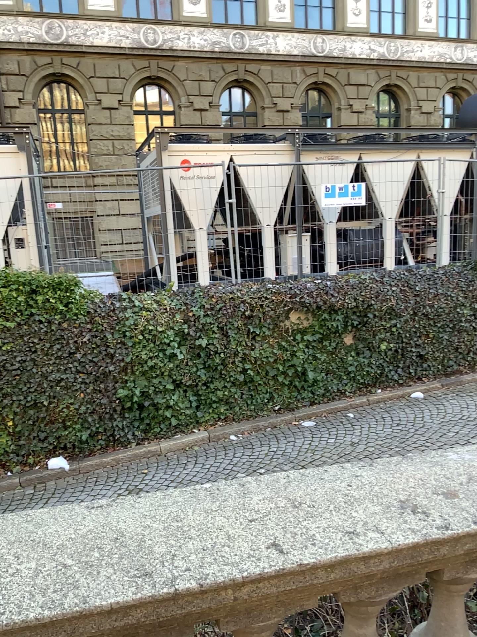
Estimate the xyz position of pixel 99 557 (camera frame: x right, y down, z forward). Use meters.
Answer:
(-0.24, 0.42, 0.90)

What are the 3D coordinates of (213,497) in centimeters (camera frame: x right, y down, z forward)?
(-5, 39, 110)

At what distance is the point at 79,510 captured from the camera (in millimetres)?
1051

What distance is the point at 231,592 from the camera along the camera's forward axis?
0.92m

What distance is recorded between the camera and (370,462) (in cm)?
127

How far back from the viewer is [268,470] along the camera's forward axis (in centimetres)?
125

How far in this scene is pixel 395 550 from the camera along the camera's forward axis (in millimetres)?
990

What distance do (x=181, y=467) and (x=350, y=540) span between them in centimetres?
47

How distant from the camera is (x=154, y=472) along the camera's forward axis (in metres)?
1.26

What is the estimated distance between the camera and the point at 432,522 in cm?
102

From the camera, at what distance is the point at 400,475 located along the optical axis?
3.93ft

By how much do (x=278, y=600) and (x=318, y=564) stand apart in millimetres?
129

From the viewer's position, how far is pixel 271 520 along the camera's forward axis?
102 centimetres

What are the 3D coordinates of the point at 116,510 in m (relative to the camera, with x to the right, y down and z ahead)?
(-0.24, 0.40, 1.05)
